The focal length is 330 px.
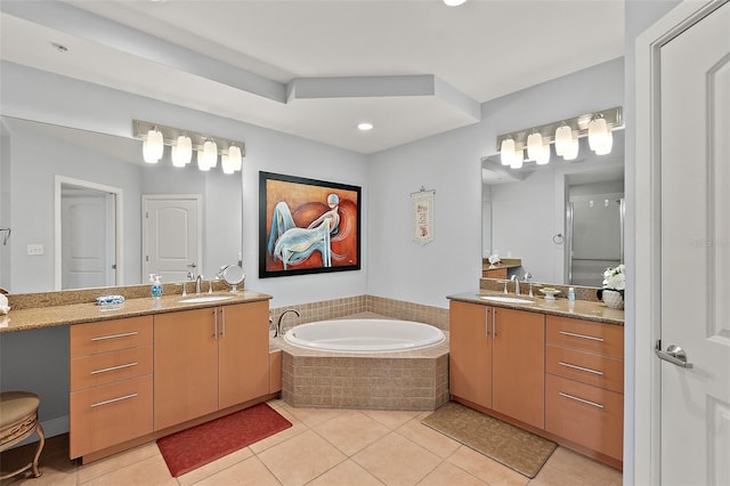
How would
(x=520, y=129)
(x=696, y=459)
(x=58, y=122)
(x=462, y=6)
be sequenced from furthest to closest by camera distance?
1. (x=520, y=129)
2. (x=58, y=122)
3. (x=462, y=6)
4. (x=696, y=459)

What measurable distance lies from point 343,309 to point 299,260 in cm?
84

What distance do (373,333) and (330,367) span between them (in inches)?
41.9

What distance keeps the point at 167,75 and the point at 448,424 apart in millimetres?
3104

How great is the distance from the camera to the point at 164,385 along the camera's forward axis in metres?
2.21

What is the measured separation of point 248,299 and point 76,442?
123 cm

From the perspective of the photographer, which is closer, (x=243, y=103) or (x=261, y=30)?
(x=261, y=30)

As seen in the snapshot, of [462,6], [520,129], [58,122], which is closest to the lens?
[462,6]

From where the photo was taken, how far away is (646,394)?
132 centimetres

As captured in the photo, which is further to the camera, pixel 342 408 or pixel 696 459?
pixel 342 408

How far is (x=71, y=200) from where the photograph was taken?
2.29 metres

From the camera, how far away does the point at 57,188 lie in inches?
88.0

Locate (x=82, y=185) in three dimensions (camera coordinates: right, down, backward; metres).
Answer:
(-1.98, -0.40, -2.34)

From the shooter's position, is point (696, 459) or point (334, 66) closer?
point (696, 459)

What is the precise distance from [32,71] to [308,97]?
175 cm

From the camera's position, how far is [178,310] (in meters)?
2.28

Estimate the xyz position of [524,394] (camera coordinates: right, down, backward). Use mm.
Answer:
(1091, 1036, -2295)

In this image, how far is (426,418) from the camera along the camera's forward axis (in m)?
2.50

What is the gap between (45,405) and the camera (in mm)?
2252

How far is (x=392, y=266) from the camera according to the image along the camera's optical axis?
3936 millimetres

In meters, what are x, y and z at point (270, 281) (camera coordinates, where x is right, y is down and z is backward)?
(-0.94, 0.38, -3.34)

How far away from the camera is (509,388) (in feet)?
7.79

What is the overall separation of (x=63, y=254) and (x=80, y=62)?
4.09 ft
